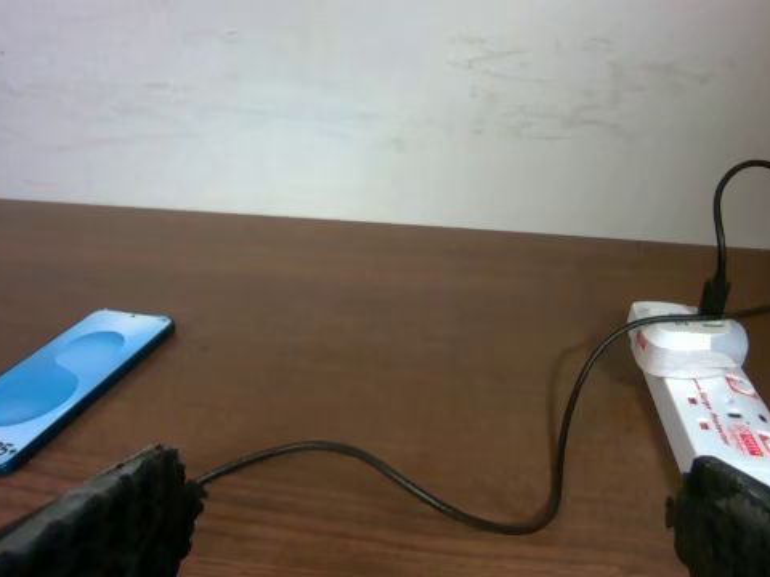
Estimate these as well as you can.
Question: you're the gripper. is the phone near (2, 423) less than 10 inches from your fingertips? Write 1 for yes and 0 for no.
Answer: 0

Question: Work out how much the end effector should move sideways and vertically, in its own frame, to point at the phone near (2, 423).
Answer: 10.5 inches left, then 5.3 inches down

